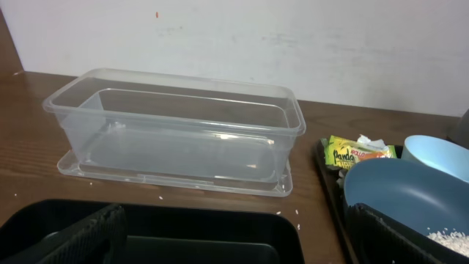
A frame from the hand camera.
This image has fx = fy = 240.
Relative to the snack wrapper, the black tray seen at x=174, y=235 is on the left in the image.
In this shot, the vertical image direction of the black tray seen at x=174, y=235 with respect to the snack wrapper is down.
